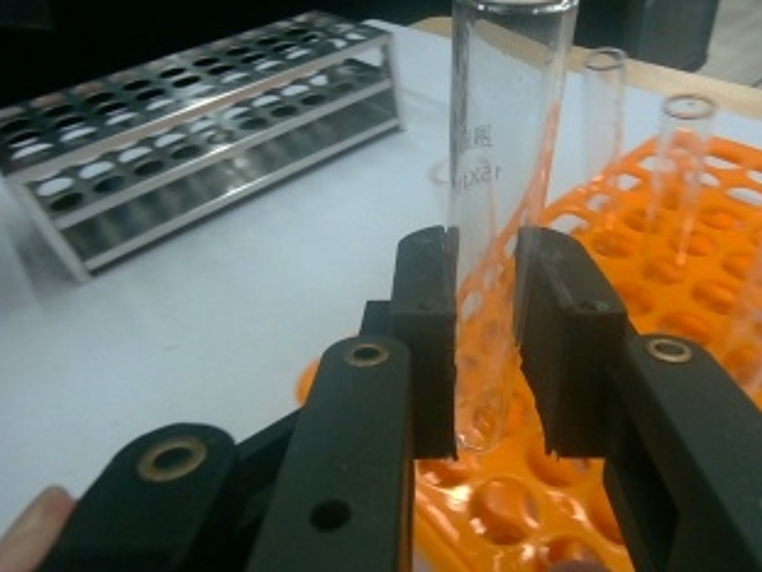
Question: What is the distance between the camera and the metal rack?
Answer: 33.8 centimetres or so.

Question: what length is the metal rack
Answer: Somewhere around 23.7 centimetres.

